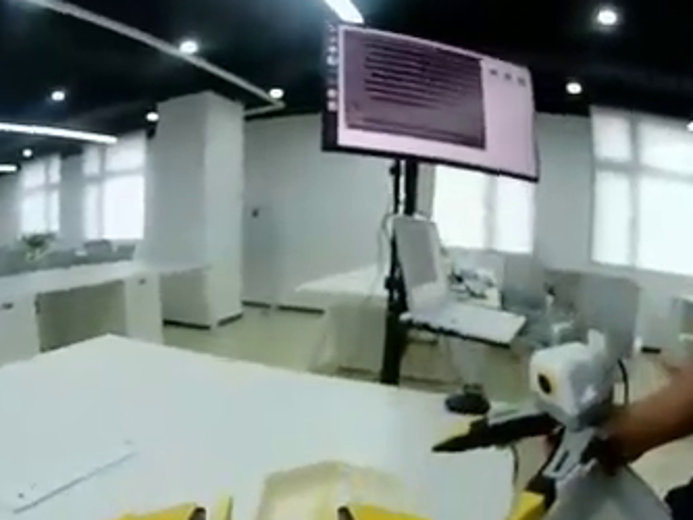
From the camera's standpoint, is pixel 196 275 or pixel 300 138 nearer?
pixel 196 275

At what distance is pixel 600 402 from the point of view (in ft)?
1.132

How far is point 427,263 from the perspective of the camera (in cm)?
118.2

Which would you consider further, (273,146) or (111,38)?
(273,146)

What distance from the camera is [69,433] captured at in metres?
0.602

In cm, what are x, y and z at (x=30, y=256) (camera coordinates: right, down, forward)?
(-304.4, -12.5, 348.8)

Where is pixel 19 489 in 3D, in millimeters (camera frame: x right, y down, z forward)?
(-439, 308, 415)

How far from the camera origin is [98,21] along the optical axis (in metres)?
2.492

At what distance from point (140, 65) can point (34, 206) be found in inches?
125.66

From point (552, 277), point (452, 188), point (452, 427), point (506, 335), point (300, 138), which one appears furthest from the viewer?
point (300, 138)

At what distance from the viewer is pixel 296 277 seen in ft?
16.816

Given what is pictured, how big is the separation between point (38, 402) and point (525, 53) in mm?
4456

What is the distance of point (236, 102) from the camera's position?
4.711 m

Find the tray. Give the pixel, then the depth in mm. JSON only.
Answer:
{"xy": [306, 498], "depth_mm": 516}

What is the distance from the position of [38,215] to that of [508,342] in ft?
21.820

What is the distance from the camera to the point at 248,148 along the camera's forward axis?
5.290 m

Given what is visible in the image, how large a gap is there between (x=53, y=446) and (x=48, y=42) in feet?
12.808

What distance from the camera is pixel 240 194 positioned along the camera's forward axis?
4.791 meters

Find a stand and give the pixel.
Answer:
(396, 298)
